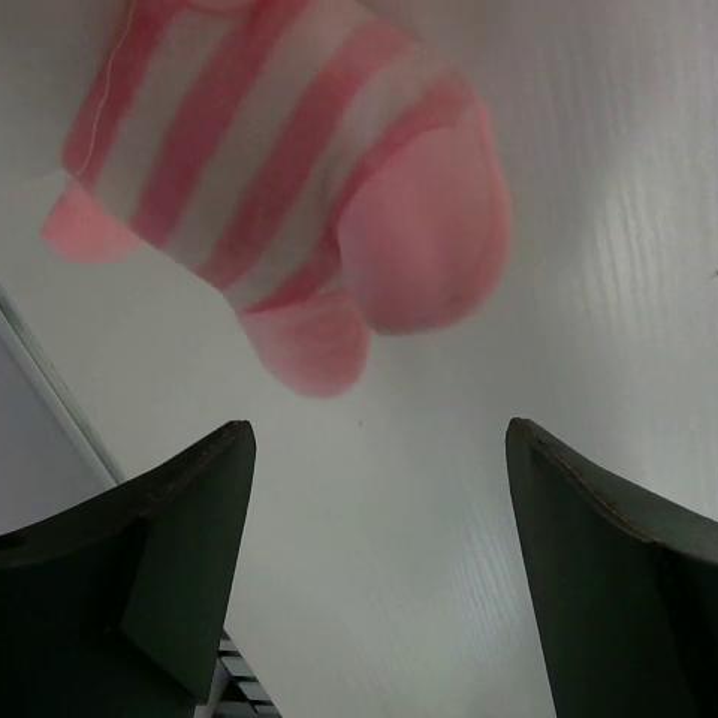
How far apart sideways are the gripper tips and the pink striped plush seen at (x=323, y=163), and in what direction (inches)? left 0.4 in
